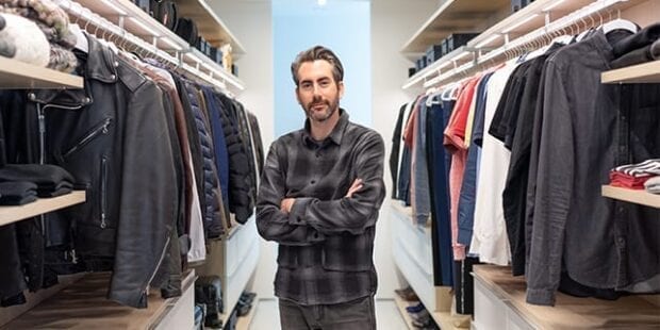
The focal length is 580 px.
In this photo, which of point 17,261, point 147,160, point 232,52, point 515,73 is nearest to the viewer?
point 17,261

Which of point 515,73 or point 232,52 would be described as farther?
point 232,52

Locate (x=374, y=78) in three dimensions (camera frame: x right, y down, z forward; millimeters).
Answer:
(415, -816, 5438)

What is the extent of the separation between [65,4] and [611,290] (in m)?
1.83

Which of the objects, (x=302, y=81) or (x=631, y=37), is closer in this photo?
(x=631, y=37)

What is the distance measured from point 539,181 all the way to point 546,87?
0.88 ft

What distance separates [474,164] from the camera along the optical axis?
237 cm

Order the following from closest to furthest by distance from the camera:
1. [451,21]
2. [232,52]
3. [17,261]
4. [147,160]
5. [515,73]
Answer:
[17,261], [147,160], [515,73], [451,21], [232,52]

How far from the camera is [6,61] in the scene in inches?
41.3

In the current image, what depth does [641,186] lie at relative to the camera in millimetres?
1395

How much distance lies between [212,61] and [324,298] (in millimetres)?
2264

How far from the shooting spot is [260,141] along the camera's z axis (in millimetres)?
4418

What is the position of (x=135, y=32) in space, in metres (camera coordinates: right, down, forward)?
(-0.89, -0.61, 2.66)

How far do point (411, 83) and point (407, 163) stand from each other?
3.96 ft

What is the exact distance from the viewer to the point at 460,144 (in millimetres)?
2545

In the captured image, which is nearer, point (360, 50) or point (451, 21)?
point (451, 21)

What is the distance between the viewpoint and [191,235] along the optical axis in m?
2.10

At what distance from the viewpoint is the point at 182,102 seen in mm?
2328

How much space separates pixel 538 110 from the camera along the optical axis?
170 cm

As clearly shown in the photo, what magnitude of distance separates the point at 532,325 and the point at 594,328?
176 millimetres

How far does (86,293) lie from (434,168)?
1.87 metres

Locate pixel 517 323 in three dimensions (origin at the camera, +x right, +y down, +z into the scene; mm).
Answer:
(635, 534, 1954)

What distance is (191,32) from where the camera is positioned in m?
3.31
